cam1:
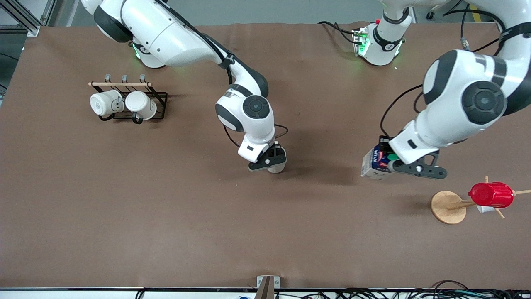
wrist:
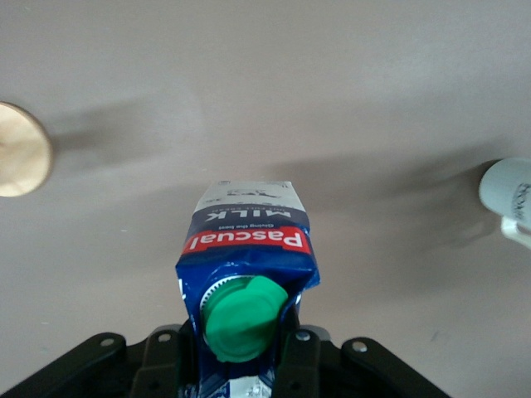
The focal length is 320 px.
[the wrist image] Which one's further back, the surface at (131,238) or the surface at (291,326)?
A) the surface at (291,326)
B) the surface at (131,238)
B

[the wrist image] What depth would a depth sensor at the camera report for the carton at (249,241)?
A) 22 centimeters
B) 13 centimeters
B

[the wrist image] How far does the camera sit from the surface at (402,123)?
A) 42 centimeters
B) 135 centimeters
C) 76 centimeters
A

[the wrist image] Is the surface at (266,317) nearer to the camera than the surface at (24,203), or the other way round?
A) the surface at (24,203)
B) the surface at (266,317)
B

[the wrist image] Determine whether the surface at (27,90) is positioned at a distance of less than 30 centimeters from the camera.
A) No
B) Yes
A

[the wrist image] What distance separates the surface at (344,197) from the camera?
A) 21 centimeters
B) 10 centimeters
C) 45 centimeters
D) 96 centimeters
C

